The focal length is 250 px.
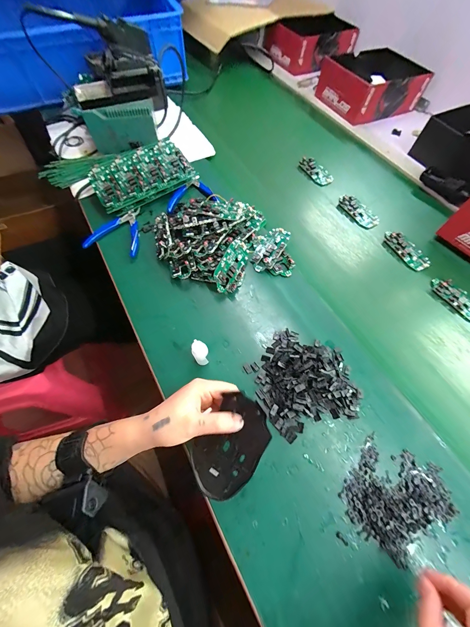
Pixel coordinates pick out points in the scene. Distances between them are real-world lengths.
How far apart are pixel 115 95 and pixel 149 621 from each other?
832 millimetres

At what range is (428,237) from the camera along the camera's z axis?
1.716ft

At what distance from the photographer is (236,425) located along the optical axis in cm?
27.4

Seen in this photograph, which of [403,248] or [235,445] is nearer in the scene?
[235,445]

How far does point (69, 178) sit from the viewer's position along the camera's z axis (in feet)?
1.842

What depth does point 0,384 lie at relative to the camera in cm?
60.8

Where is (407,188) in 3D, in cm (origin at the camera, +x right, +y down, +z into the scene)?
(40.8, -29.5, 59.7)

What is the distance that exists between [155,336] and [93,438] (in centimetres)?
15.7

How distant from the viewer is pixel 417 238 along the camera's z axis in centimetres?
51.7

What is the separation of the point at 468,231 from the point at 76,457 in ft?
2.329

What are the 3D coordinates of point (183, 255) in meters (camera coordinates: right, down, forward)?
(-0.089, -0.100, 0.439)

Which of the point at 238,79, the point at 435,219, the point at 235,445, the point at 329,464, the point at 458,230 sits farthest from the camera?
the point at 238,79

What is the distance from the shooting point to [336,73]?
698mm

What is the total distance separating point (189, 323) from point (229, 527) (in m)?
0.267

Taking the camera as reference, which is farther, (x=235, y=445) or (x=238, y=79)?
(x=238, y=79)

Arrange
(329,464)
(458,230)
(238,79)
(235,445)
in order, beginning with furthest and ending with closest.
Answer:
(238,79) → (458,230) → (329,464) → (235,445)

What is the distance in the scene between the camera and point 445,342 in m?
0.407

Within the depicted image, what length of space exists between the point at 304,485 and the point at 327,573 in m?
0.080

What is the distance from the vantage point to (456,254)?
1.684ft

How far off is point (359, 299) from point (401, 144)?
1.751ft

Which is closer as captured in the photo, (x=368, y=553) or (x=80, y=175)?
(x=368, y=553)

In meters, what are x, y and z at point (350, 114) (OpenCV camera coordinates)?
(0.316, -0.543, 0.691)

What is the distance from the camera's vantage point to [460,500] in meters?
0.306
